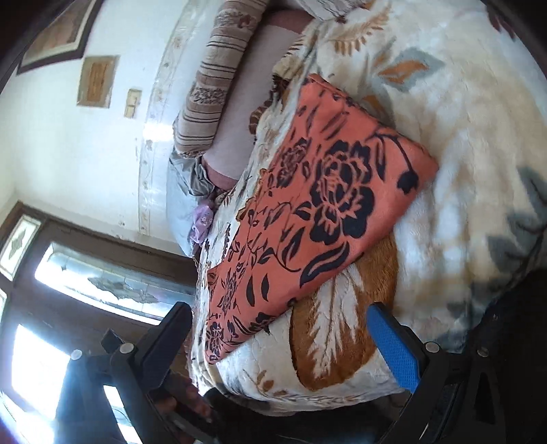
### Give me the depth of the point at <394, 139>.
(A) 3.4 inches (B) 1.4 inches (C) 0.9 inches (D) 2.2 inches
(A) 3.4 inches

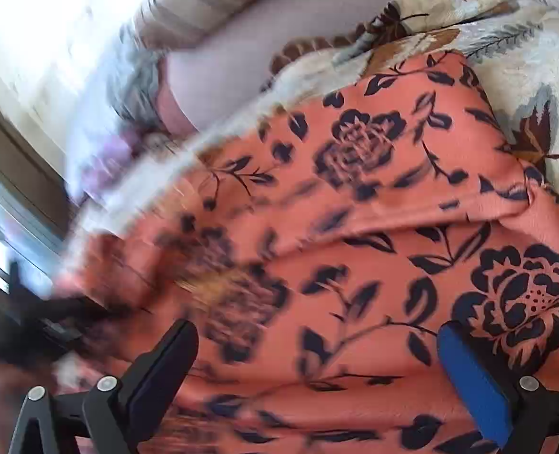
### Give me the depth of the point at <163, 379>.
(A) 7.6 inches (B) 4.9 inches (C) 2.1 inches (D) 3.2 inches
(D) 3.2 inches

